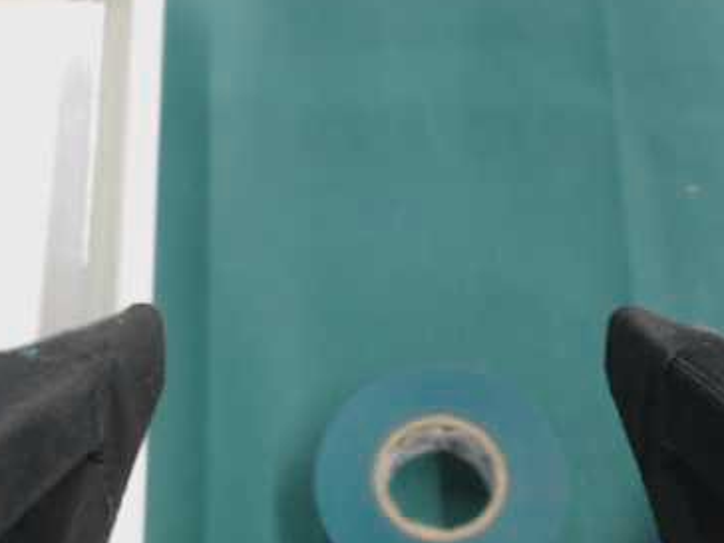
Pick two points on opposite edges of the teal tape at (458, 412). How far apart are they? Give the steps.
Physical span ≈ 7.0 cm
Opposite edges: (315, 487), (565, 487)
Span in the image = 565 − 315 = 250 px
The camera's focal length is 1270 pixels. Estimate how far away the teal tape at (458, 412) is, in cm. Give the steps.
Depth = focal length × physical span / span in the image = 1270 × 7.0 / 250 = 35.6 cm
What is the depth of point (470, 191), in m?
0.423
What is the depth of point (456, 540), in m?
0.344
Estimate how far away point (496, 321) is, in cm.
39.9
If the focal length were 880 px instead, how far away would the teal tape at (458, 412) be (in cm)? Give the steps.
Depth = focal length × physical span / span in the image = 880 × 7.0 / 250 = 24.6 cm
